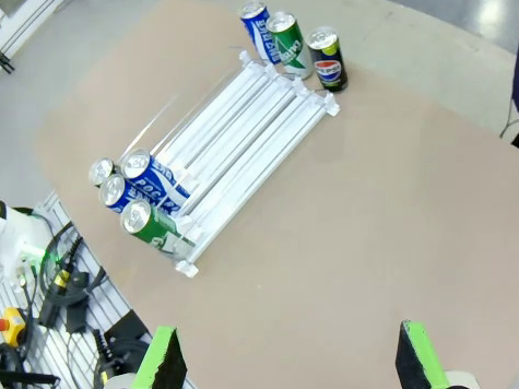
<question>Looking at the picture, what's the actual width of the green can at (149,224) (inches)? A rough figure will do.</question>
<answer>Looks like 2in.</answer>
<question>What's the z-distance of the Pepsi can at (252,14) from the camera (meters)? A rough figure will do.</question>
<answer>Close to 0.65m.</answer>
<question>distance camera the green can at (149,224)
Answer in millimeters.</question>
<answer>About 523mm from the camera.</answer>
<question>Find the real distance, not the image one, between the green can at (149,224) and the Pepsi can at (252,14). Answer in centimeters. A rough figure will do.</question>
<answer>The distance is about 41cm.</answer>
